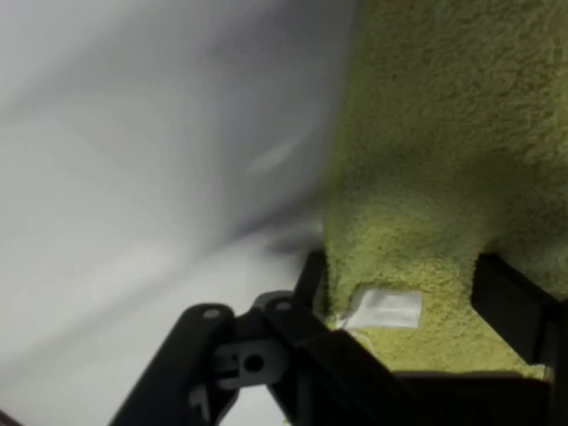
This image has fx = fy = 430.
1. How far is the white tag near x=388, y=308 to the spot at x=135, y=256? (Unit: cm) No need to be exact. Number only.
9
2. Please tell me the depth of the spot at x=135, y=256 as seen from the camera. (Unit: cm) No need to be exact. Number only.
16
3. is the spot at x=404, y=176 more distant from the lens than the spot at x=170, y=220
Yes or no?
No.
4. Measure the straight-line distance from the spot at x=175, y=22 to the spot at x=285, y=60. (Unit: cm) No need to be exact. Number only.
3
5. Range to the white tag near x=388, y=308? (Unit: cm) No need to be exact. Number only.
15
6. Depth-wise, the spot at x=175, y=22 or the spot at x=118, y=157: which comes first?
spot at x=175, y=22
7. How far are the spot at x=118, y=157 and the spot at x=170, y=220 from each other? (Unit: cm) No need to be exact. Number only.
3
